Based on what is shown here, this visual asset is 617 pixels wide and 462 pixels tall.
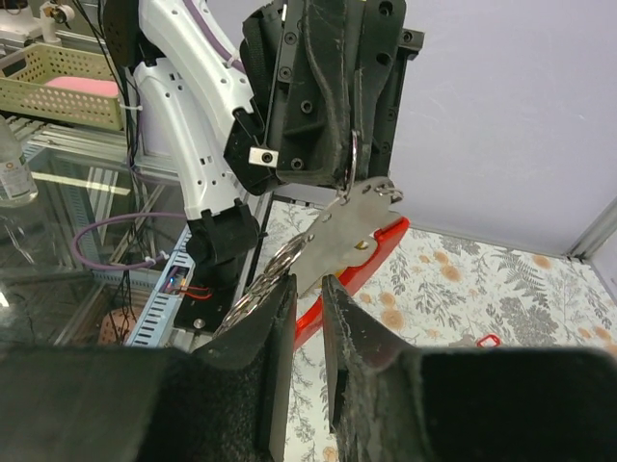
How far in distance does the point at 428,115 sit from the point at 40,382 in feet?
2.45

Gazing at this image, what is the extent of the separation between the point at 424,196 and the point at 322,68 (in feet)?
2.28

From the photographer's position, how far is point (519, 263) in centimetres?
77.6

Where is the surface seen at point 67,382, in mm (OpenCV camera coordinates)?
(-21, 13, 32)

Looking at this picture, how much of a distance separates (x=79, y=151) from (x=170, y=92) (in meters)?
0.46

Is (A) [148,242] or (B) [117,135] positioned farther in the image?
(B) [117,135]

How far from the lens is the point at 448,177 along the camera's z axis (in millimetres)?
781

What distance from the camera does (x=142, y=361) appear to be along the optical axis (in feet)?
0.11

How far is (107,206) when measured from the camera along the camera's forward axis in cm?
70.8

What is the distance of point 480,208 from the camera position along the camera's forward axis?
0.82 meters

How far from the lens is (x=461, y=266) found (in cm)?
73.4

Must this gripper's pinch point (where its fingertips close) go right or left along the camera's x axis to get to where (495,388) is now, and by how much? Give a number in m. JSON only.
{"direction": "right", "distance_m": 0.016}

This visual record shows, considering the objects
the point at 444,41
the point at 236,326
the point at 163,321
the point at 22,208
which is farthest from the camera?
the point at 22,208

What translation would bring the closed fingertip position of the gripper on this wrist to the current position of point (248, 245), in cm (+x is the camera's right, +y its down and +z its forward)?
(-8.6, -0.4, 36.5)

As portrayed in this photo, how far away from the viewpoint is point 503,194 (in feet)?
2.61

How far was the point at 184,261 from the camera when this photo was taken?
2.009 ft

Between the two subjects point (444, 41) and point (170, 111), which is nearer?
point (170, 111)

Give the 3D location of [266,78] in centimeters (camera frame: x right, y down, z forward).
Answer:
(-3.5, -12.0, 28.8)

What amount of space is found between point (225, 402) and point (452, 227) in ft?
2.91

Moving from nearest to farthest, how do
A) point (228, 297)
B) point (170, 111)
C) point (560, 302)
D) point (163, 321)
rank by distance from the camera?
point (170, 111), point (163, 321), point (228, 297), point (560, 302)

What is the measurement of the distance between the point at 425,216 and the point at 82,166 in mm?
744

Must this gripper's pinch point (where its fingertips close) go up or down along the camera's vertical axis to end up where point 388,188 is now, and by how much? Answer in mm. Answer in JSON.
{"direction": "up", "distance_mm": 36}

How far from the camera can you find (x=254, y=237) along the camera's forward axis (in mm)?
517

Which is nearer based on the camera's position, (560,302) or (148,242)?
(148,242)

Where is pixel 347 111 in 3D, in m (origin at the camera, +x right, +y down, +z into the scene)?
(0.014, -0.047, 0.144)

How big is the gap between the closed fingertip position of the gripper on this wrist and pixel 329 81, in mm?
85

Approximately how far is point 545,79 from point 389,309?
47.5 centimetres
